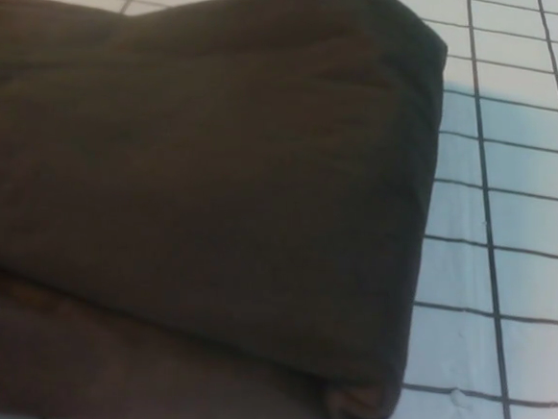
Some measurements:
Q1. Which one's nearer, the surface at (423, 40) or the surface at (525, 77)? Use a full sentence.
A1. Of the surface at (423, 40) and the surface at (525, 77), nearest the camera position is the surface at (423, 40).

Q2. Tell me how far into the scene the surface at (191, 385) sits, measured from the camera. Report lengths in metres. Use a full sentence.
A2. Looking through the camera, the surface at (191, 385) is about 0.276 meters away.

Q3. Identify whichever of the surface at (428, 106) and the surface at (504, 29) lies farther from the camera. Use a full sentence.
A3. Measured from the camera, the farther of the surface at (428, 106) and the surface at (504, 29) is the surface at (504, 29).

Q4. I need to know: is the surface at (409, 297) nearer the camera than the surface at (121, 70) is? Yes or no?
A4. Yes.

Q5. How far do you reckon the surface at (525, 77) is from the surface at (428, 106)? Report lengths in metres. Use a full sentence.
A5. A string stretched from the surface at (525, 77) to the surface at (428, 106) would measure 0.149 meters.

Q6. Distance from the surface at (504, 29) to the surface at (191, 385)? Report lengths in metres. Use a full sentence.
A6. As the crow flies, the surface at (191, 385) to the surface at (504, 29) is 0.342 meters.

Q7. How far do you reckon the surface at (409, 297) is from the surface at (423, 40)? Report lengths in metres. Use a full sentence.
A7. In the real scene, the surface at (409, 297) and the surface at (423, 40) are separated by 0.147 meters, point to point.

